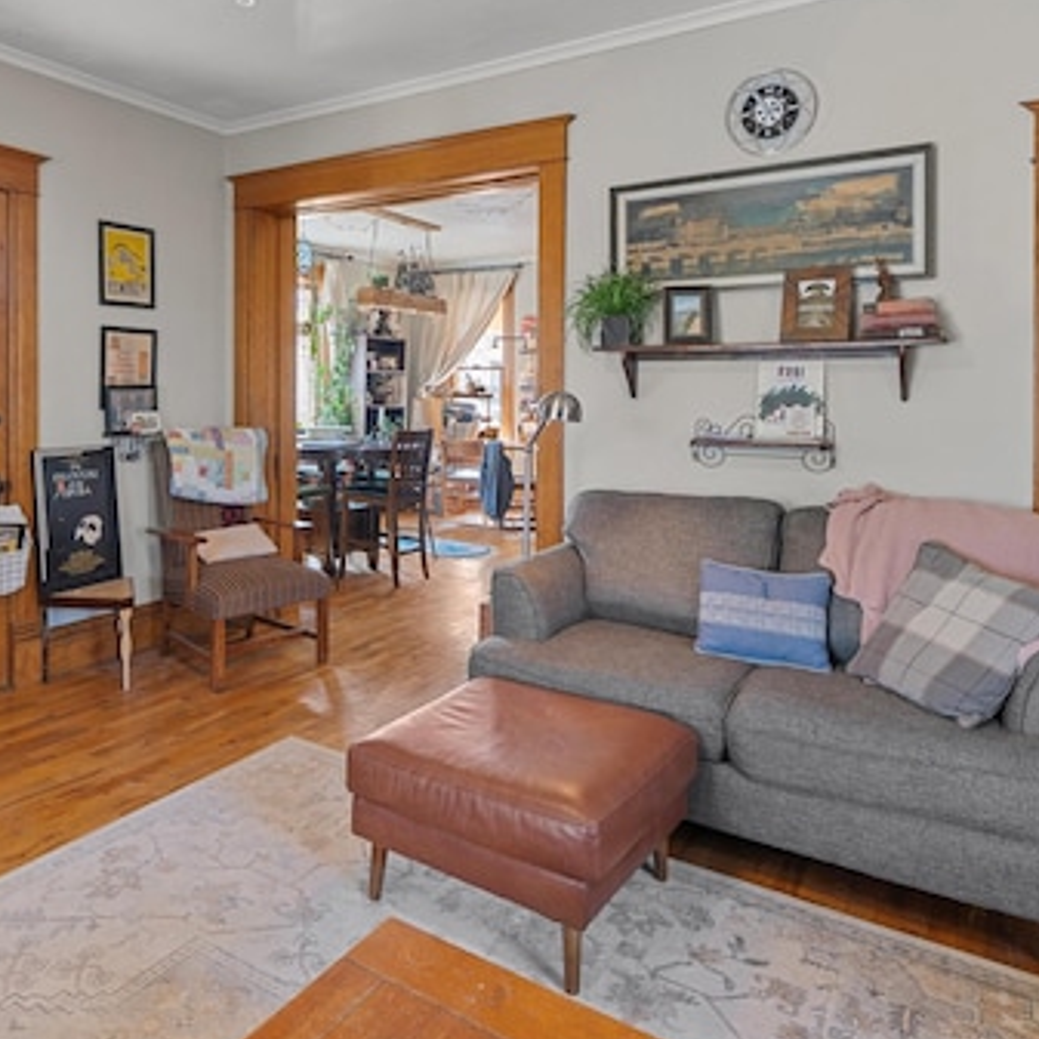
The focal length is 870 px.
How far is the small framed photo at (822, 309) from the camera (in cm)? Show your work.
Endpoints: (817, 266), (817, 343)
Physical span: about 27.3 cm
Span in the image = 343 - 266 = 77 px
Distance from the camera = focal length * physical span / span in the image = 870 * 27.3 / 77 = 308.5 cm
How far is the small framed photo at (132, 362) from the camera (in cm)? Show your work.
Endpoints: (128, 327), (128, 392)
Physical span: about 32.2 cm
Span in the image = 392 - 327 = 65 px
Distance from the camera = focal length * physical span / span in the image = 870 * 32.2 / 65 = 431.0 cm
